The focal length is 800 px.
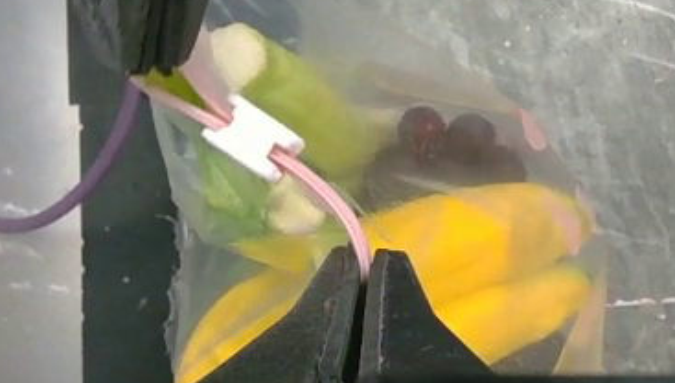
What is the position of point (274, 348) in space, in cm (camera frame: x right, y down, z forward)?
(-0.7, 1.8, 9.5)

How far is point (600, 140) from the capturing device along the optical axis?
0.440 meters

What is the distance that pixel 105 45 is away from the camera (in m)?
0.127

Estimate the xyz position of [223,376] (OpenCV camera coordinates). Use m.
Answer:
(-0.012, 0.020, 0.087)

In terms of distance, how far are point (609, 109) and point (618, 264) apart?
8.7 cm

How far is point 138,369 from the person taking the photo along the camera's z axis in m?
0.431

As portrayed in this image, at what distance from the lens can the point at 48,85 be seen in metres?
0.448

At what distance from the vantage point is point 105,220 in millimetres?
439

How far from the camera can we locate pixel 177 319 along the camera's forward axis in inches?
17.02

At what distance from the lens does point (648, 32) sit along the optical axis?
1.462 feet

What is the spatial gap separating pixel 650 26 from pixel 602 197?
105 mm

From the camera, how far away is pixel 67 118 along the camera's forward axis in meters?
0.446

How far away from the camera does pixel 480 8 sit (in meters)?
0.450

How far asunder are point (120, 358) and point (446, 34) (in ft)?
0.817

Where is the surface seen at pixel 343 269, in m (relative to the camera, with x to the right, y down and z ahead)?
(0.001, 0.012, 0.129)

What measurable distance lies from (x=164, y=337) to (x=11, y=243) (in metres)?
0.096

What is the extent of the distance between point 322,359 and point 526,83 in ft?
1.244
